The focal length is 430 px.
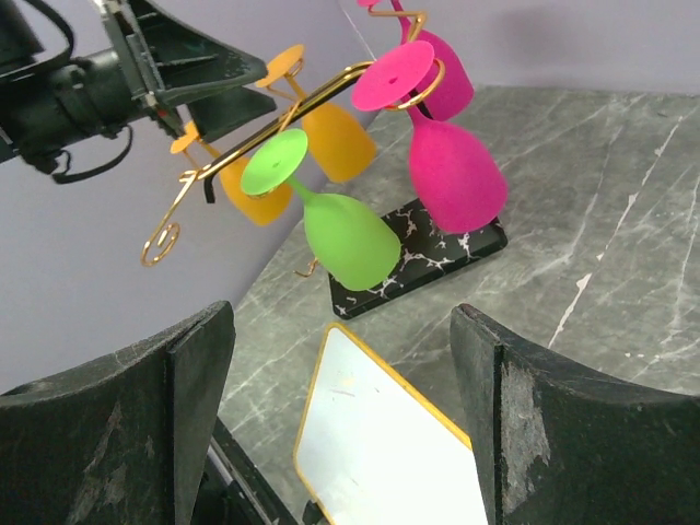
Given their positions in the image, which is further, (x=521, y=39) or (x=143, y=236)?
(x=143, y=236)

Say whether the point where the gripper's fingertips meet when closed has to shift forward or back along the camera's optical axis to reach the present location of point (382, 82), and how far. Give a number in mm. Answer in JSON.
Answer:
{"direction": "forward", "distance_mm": 201}

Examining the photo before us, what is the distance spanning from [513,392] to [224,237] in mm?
728

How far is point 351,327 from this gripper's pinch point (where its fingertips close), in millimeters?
480

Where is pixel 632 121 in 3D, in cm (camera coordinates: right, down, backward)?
(35.6, -17.8, -55.2)

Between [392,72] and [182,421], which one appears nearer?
[182,421]

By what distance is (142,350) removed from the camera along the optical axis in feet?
0.31

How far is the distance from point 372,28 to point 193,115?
506 millimetres

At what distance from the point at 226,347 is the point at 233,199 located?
52.9 centimetres

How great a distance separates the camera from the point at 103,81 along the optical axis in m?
0.33

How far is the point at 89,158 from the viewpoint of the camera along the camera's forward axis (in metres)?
0.60

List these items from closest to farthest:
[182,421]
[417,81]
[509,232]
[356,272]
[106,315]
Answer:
[182,421] < [417,81] < [356,272] < [509,232] < [106,315]

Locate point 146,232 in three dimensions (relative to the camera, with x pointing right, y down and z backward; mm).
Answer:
(-338, -43, -683)

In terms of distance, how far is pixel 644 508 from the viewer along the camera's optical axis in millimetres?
58

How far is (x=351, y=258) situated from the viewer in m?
0.43

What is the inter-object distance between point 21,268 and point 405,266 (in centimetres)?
53.3

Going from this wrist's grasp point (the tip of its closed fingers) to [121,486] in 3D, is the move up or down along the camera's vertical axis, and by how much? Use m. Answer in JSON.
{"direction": "down", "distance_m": 0.023}

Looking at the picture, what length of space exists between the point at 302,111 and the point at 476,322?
369 mm

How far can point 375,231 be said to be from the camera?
17.26 inches

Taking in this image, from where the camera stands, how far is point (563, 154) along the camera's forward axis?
581 mm

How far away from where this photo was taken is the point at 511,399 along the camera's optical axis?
9.4 cm

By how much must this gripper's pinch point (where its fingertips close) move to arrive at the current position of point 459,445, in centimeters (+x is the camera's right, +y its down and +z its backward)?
(8.2, 12.8, -18.4)

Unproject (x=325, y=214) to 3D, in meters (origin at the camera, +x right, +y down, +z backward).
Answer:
(-0.032, -0.043, -0.420)

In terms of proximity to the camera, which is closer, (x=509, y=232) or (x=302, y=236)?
(x=509, y=232)

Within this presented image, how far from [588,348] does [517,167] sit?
27.8 centimetres

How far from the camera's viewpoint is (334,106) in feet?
1.85

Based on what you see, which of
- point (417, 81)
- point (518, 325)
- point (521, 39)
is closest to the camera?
point (417, 81)
